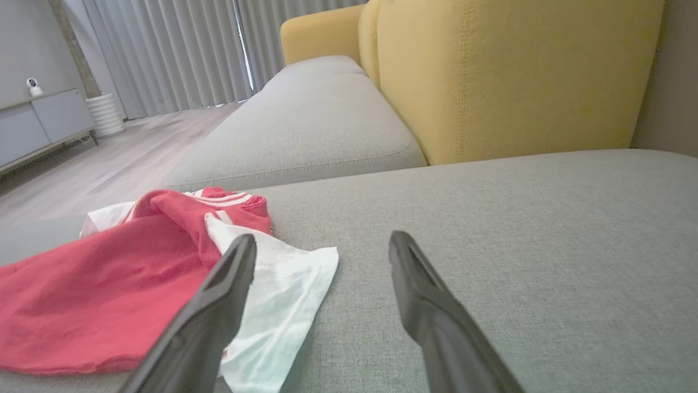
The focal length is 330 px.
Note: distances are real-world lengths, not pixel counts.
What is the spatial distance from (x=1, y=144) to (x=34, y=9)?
58.95 inches

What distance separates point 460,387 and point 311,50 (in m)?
2.879

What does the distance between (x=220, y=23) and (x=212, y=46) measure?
24.1 centimetres

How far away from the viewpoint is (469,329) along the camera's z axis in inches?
2.86

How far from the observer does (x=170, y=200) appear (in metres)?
0.267

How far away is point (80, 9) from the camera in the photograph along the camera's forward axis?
3156 millimetres

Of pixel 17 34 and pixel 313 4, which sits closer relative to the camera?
pixel 17 34

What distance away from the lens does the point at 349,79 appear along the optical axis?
4.463 feet

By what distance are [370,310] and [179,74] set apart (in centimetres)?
408.1

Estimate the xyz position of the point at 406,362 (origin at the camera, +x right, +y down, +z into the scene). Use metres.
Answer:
(0.033, 0.096, 0.190)

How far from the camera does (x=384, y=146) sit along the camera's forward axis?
25.88 inches

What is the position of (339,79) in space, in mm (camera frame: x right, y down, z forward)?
(-41, -472, 1376)

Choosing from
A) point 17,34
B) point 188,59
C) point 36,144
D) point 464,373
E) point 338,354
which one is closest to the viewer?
point 464,373

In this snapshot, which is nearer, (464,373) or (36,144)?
(464,373)

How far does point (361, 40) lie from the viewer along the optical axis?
2.135 metres

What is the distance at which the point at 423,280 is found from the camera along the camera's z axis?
0.288 ft

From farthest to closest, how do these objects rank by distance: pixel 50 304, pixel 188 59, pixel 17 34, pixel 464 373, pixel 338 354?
pixel 188 59 > pixel 17 34 > pixel 50 304 > pixel 338 354 > pixel 464 373

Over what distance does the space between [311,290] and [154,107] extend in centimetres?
425.9

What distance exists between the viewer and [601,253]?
25.4 centimetres

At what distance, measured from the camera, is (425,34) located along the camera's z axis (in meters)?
0.652

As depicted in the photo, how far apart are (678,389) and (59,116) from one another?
10.992 ft

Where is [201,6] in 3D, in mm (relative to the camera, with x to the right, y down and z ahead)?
(-1477, -1910, 3297)

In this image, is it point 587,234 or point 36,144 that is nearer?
point 587,234
